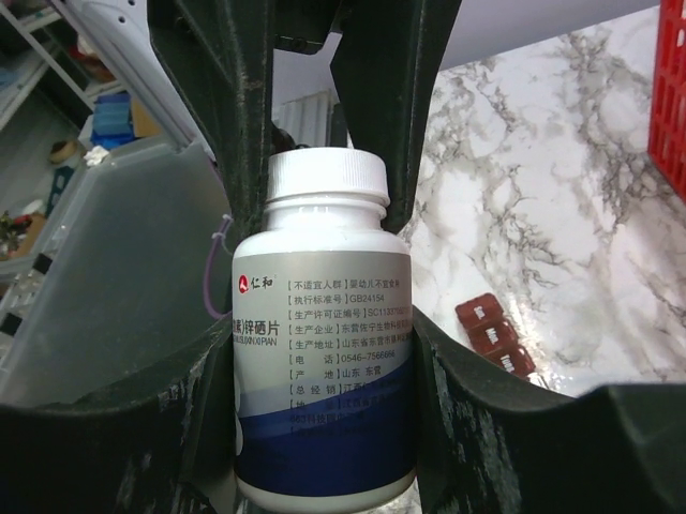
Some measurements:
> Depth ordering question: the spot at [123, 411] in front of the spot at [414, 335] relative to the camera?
Yes.
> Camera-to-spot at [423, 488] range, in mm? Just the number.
113
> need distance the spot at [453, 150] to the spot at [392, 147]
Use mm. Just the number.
470
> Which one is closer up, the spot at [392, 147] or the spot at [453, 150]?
spot at [392, 147]
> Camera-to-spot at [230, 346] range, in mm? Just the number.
113
